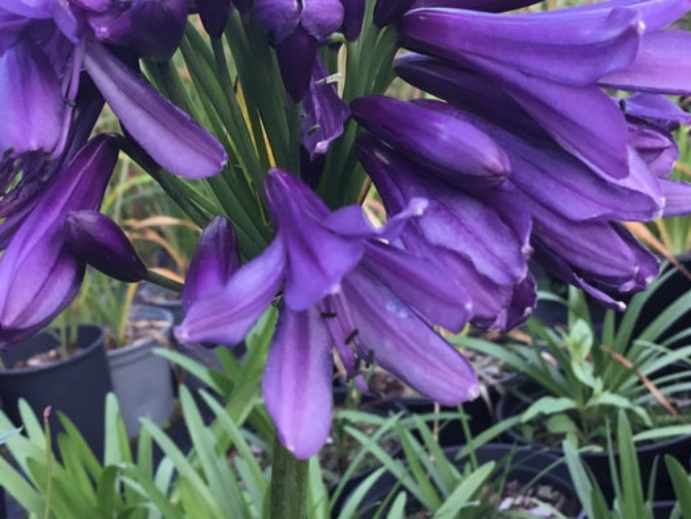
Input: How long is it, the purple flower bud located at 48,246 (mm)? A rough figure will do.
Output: 44
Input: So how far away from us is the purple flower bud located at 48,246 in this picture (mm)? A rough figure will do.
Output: 264
